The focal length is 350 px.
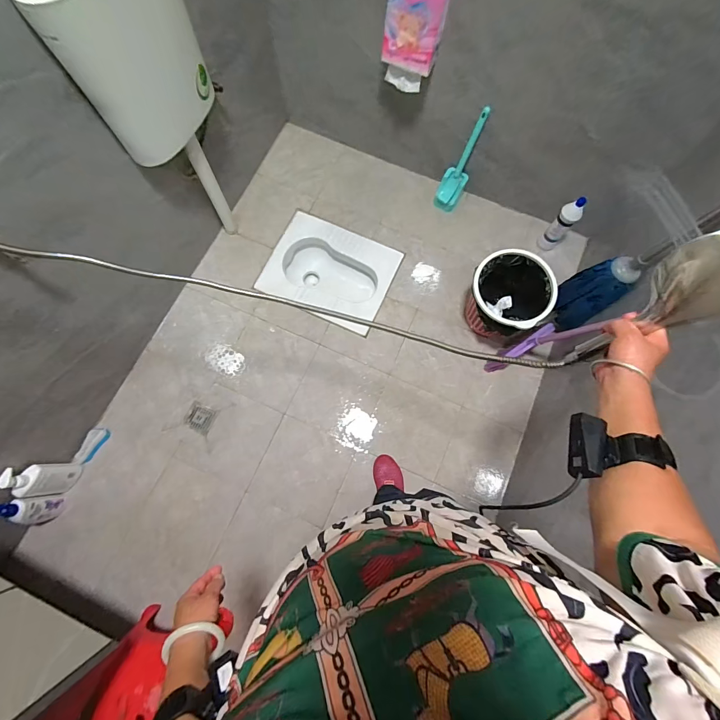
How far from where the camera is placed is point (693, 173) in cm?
102.6

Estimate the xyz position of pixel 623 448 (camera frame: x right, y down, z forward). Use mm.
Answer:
(293, 99, 393)

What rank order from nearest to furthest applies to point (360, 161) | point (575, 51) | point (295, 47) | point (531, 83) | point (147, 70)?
point (147, 70)
point (575, 51)
point (531, 83)
point (295, 47)
point (360, 161)

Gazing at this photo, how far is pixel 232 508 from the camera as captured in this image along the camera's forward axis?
50.73 inches

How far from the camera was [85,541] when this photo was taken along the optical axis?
126.2cm

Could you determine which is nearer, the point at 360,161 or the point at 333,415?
the point at 333,415

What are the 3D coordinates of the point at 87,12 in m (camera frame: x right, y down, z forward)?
(-0.556, -0.710, 0.723)

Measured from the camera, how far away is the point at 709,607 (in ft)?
0.641

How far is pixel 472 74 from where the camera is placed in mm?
1199

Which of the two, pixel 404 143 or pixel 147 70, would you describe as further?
pixel 404 143

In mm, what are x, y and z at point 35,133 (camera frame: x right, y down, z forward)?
(-750, -523, 818)

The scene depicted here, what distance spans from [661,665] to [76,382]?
61.15 inches

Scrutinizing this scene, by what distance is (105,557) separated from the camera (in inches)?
48.97

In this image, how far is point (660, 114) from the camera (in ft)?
3.374

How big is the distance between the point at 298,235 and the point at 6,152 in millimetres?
959

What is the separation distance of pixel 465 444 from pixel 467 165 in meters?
1.142

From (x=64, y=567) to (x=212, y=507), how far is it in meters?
0.515

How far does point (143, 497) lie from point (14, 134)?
115.5 cm

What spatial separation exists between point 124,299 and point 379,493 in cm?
116.5

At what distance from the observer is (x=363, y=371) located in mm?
1423

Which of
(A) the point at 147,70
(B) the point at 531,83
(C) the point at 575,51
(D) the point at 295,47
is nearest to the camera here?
(A) the point at 147,70

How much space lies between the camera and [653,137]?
3.517ft

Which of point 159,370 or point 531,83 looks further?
point 159,370
